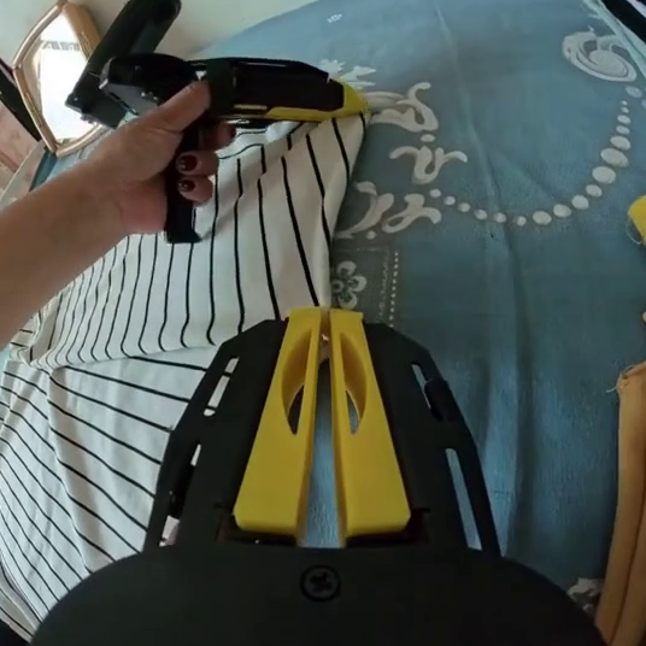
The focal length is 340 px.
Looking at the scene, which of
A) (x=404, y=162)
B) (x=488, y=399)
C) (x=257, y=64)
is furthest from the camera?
(x=404, y=162)

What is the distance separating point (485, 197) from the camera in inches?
8.17

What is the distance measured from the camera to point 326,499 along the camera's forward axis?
176mm

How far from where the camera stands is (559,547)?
0.119 meters

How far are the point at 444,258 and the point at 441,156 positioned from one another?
0.096 meters

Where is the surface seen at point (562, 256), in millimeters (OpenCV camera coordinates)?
(144, -40, 171)

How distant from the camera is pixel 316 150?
0.904ft

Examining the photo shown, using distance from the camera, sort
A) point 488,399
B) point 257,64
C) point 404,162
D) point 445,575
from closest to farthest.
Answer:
1. point 445,575
2. point 488,399
3. point 257,64
4. point 404,162

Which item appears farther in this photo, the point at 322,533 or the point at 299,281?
the point at 299,281

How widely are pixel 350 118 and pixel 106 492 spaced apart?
1.301 feet

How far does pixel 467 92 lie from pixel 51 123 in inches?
46.11

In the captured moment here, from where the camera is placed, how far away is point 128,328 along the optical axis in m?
0.305

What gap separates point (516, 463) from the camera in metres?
0.144

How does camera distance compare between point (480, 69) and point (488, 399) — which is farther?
point (480, 69)

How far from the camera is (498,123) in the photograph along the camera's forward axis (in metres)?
0.225

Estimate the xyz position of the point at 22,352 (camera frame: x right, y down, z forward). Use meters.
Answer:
(-0.480, 0.047, 0.412)

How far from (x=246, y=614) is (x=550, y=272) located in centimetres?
20.9

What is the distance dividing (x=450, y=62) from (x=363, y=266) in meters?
0.258

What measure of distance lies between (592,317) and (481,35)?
13.45 inches

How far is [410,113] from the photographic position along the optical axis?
267mm

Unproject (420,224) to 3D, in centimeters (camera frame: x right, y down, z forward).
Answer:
(6.7, -6.7, 22.1)

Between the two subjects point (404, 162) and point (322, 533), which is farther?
point (404, 162)

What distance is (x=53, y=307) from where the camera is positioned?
1.340ft
